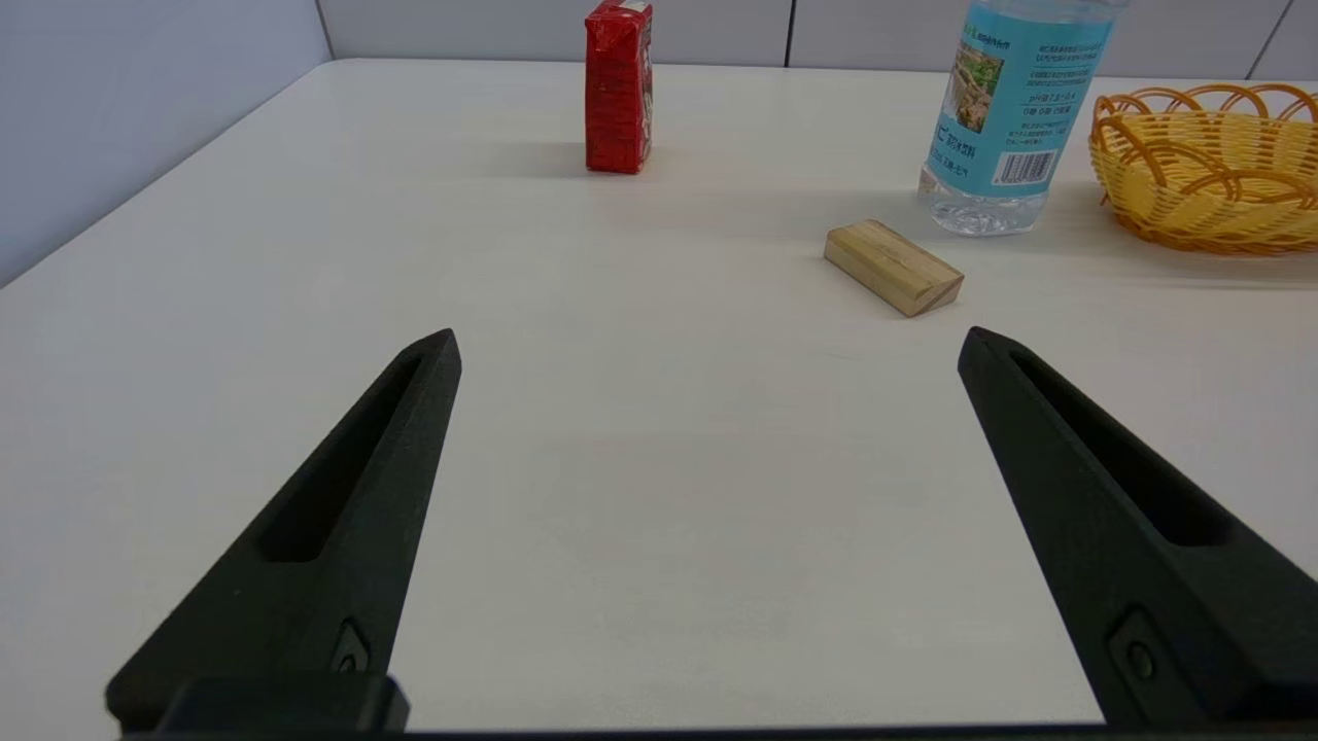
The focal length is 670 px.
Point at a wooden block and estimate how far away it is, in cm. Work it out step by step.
Pixel: (876, 255)
Edges: (835, 228), (947, 303)
Size in the image = √((947 − 835)² + (303 − 228)²) = 135 px
True size ≈ 6.5 cm
Depth = focal length × true size ÷ size in the image = 670 × 6.5 ÷ 135 = 32.3 cm
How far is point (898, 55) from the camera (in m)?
0.59
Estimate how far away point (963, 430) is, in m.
0.25
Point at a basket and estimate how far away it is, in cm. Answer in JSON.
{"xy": [1191, 163], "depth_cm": 36.7}
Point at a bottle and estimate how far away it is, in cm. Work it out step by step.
Pixel: (1032, 39)
Edges: (950, 78), (1070, 128)
Size in the image = √((1070 − 950)² + (128 − 78)²) = 130 px
True size ≈ 6.3 cm
Depth = focal length × true size ÷ size in the image = 670 × 6.3 ÷ 130 = 32.5 cm
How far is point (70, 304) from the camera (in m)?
0.30
